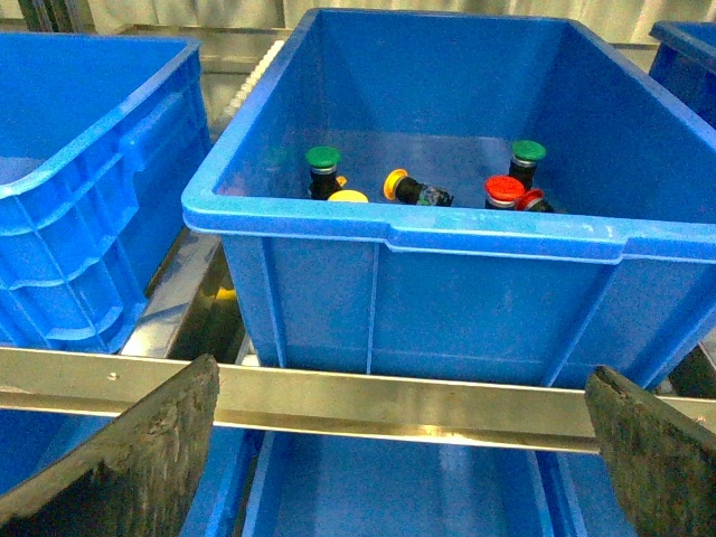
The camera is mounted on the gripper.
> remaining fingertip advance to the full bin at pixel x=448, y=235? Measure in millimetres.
129 mm
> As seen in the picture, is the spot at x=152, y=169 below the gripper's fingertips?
no
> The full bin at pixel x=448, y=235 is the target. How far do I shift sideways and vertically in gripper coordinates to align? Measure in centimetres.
3.7 cm to the right / 2.7 cm down
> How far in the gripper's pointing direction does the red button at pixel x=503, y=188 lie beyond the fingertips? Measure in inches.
15.1 in
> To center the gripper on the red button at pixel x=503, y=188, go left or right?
right
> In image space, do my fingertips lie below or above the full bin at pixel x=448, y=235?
below
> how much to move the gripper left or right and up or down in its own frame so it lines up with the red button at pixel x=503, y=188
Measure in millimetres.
149 mm to the right / 90 mm down
